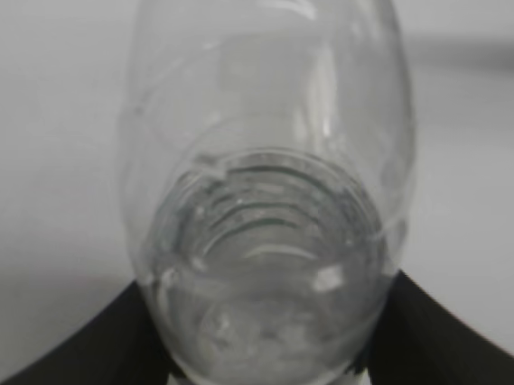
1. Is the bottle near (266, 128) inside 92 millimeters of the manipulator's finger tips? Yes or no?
no
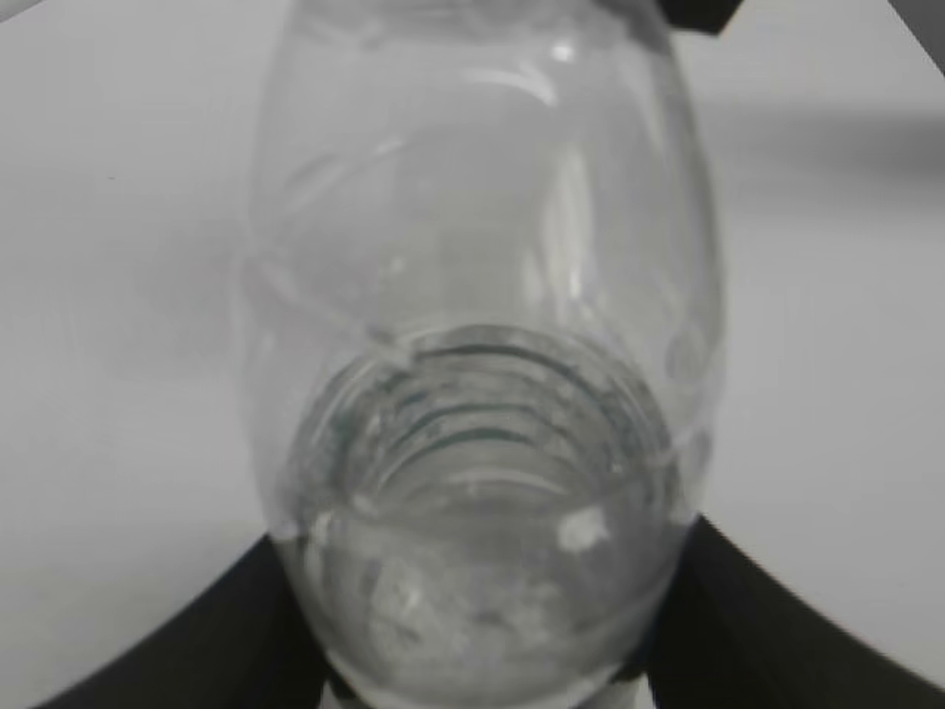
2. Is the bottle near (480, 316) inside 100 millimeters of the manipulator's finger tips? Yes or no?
no
